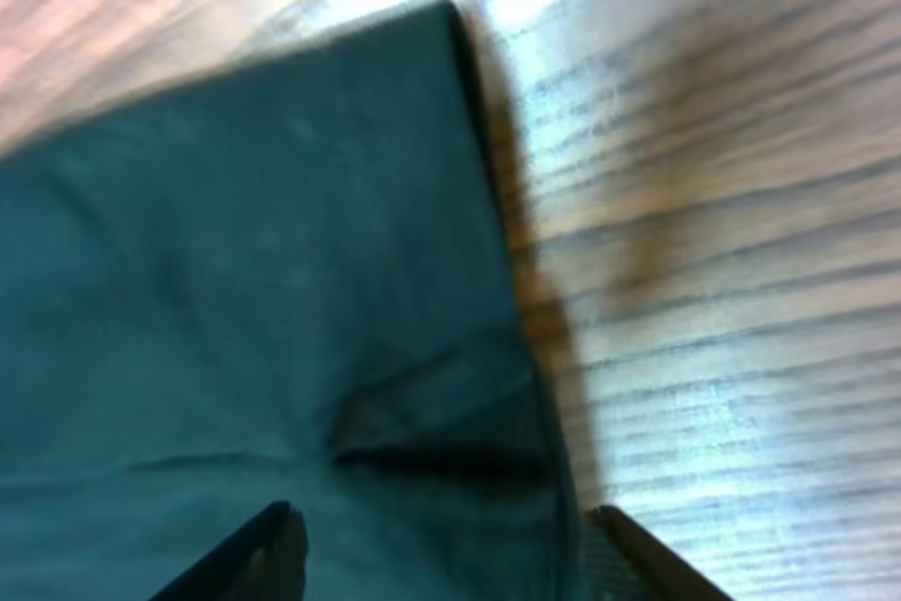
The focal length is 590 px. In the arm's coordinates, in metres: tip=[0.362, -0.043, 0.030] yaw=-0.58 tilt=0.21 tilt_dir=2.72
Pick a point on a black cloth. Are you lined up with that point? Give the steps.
Black cloth: pixel (196, 333)
Where the gripper would land: (476, 405)
Error right in the picture: about -0.066 m
Error up in the picture: about 0.010 m
Picture right, in the arm's axes = (cos(yaw), sin(yaw)) = (cos(-0.58), sin(-0.58)) = (0.836, -0.548)
Picture up, in the arm's axes = (-sin(yaw), cos(yaw)) = (0.548, 0.836)
Move = error right * picture right + error up * picture up = -0.066 * (0.836, -0.548) + 0.010 * (0.548, 0.836) = (-0.050, 0.045) m
Goal = tip + move = (0.362, -0.043) + (-0.050, 0.045) = (0.312, 0.002) m
Length of the move = sqrt((-0.050)^2 + 0.045^2) = 0.067 m
Lined up (within 0.02 m)? 0.067 >= 0.02, so no
